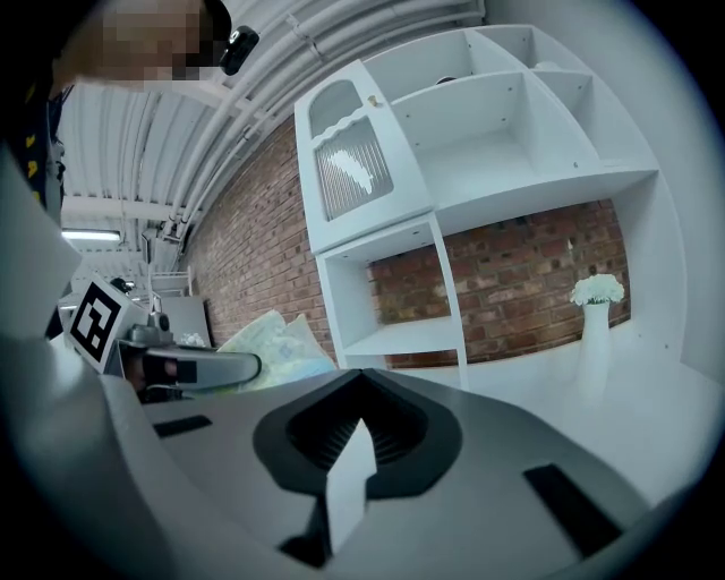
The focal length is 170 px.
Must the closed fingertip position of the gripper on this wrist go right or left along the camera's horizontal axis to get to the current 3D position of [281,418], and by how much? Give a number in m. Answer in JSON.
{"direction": "left", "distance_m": 0.021}

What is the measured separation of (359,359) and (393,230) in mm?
352

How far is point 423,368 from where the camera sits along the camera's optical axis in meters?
0.56

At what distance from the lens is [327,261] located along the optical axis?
0.43 meters

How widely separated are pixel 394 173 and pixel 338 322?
358 mm

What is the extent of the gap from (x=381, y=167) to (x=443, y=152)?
0.35 m

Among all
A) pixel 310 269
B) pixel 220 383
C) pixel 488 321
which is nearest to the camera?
pixel 220 383

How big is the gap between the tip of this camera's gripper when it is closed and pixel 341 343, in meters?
0.32

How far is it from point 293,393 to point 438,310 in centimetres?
60.9

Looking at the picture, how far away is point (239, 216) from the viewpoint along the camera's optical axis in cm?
119.3

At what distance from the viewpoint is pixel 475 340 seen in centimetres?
53.4

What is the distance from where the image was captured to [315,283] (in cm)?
84.4

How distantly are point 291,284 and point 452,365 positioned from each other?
868mm

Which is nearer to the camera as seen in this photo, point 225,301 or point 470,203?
point 470,203

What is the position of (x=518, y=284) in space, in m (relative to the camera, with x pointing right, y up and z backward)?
(0.530, 0.003, -0.465)

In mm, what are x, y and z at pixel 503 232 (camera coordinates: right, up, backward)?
(484, 183, -476)

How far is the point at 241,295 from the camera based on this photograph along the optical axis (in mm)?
1195

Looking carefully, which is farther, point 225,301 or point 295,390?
point 225,301

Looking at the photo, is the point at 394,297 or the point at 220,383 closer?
the point at 220,383

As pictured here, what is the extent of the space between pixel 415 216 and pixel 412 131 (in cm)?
35.5

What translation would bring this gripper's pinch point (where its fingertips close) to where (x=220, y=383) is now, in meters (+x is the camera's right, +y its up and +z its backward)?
(-0.115, -0.030, -0.003)

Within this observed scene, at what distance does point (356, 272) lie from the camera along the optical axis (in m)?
0.55

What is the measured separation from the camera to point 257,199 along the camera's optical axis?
1.07 meters

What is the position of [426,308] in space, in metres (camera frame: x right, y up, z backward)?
(0.237, -0.085, -0.610)

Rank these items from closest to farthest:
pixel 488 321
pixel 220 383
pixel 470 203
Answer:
pixel 220 383 → pixel 470 203 → pixel 488 321

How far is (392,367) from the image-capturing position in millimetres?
651

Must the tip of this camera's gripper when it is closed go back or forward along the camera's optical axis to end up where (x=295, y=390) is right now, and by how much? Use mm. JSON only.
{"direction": "back", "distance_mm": 33}
